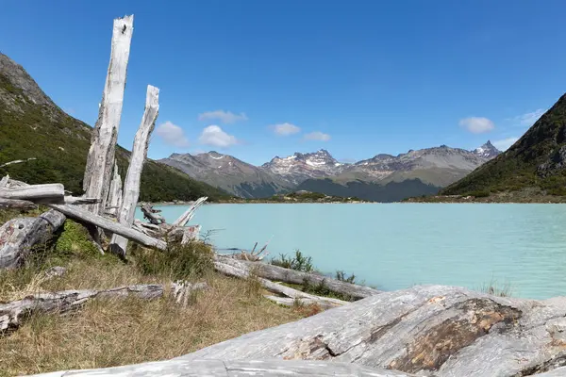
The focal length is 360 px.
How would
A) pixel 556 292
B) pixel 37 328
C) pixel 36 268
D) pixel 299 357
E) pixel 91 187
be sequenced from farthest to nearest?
pixel 556 292 > pixel 91 187 > pixel 36 268 > pixel 37 328 > pixel 299 357

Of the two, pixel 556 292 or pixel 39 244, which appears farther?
pixel 556 292

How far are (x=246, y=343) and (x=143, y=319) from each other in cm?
347

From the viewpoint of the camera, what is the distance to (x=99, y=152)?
12.5 m

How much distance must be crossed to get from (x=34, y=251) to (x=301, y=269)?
9.48 m

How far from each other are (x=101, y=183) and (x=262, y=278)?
6.56m

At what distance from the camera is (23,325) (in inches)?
181

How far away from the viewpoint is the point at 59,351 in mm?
4430

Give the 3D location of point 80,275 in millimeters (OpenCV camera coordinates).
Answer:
(-3820, 1647, 6762)

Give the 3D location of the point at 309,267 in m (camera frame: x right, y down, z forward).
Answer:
(1.12, 3.28, 14.89)

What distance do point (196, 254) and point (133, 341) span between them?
5.07 meters

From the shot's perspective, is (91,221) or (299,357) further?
(91,221)

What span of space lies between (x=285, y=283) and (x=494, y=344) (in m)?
9.23

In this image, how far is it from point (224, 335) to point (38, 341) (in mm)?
2778

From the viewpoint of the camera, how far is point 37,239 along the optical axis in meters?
8.24

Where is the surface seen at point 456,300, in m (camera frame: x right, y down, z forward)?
(1.75, 1.13, 3.61)

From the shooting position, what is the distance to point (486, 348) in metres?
3.39

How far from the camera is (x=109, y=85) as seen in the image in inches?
514

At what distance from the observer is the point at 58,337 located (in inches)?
185

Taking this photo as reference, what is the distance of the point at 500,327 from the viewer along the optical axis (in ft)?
11.8

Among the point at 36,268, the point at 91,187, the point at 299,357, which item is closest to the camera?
the point at 299,357

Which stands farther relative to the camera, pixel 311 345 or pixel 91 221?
pixel 91 221

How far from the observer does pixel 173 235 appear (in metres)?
11.5
